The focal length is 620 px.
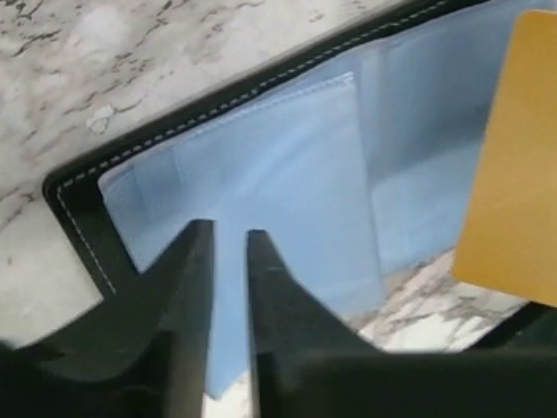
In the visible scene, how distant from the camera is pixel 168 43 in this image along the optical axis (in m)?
0.14

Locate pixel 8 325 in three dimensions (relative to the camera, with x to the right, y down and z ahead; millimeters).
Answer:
(-73, 31, 165)

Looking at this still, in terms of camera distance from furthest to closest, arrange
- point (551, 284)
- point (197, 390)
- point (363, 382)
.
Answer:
1. point (551, 284)
2. point (197, 390)
3. point (363, 382)

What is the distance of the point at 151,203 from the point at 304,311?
7.7 centimetres

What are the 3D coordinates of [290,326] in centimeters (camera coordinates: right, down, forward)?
(0.2, 1.6, 8.6)

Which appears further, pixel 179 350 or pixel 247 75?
pixel 247 75

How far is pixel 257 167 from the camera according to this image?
17.0 cm

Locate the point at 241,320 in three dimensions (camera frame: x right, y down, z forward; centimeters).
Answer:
(-1.2, 3.5, 19.9)

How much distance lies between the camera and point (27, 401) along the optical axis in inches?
1.66

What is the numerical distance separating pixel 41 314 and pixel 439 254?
156 millimetres

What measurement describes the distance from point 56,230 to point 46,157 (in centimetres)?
2.2

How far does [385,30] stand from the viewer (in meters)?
0.17

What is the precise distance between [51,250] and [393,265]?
12.2 cm

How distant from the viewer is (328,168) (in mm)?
184

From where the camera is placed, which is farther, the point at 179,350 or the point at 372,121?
the point at 372,121

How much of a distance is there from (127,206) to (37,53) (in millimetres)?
44

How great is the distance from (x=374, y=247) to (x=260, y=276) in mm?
112

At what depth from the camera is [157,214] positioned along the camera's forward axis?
0.16 metres

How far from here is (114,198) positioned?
150 mm

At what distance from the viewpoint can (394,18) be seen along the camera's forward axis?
0.17 m

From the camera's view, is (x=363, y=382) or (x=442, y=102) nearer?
(x=363, y=382)

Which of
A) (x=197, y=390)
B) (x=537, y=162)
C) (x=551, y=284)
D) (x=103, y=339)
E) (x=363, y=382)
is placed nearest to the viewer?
(x=363, y=382)

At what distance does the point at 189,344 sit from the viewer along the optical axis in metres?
0.11
